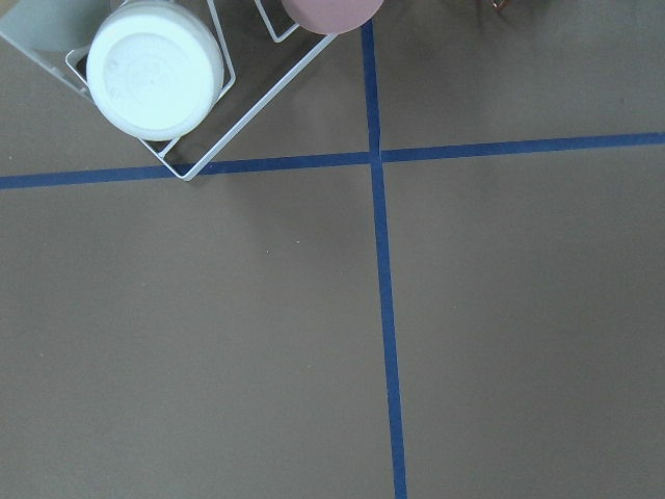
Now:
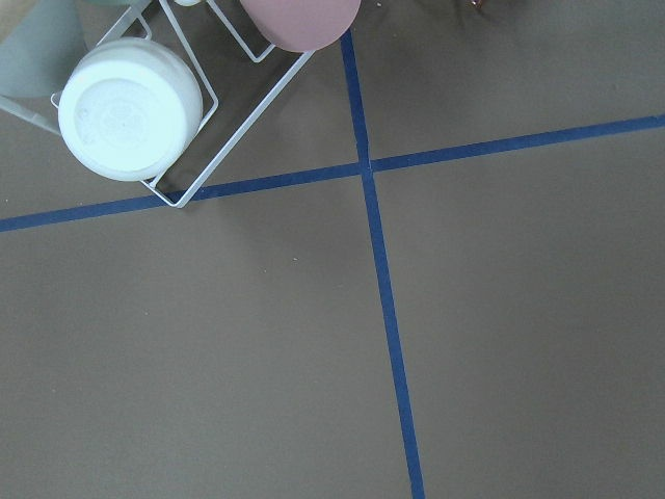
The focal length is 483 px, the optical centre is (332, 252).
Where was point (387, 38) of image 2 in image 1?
[407, 32]
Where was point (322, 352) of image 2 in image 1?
[317, 337]
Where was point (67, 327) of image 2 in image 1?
[61, 291]
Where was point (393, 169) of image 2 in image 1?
[402, 162]
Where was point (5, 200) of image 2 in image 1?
[9, 157]
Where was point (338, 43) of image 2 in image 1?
[359, 31]
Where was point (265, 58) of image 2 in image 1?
[286, 39]
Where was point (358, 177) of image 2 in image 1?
[368, 166]
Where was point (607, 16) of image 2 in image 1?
[621, 31]
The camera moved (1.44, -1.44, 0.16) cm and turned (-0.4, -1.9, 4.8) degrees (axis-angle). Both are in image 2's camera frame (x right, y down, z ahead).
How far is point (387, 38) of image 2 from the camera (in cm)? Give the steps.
In image 1: (407, 32)
Lens distortion: small
Corrected for the turn = (407, 32) rotated by (0.4, 1.9, -4.8) degrees = (405, 21)
Parallax in x = 405 - 387 = 18 px
Pixels from centre = 405 - 332 = 73 px
Depth = (focal length * move right - pixels from centre * move ahead) / parallax = (483 * 1.44 - 73 * 0.16) / 18 = (695.52 - 11.68) / 18 = 683.84 / 18 = 38.0 cm
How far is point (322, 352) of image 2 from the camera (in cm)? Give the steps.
In image 1: (317, 337)
Lens distortion: small
Corrected for the turn = (317, 337) rotated by (0.4, 1.9, -4.8) degrees = (340, 334)
Parallax in x = 340 - 322 = 18 px
Pixels from centre = 340 - 332 = 8 px
Depth = (focal length * move right - pixels from centre * move ahead) / parallax = (483 * 1.44 - 8 * 0.16) / 18 = (695.52 - 1.28) / 18 = 694.24 / 18 = 38.6 cm
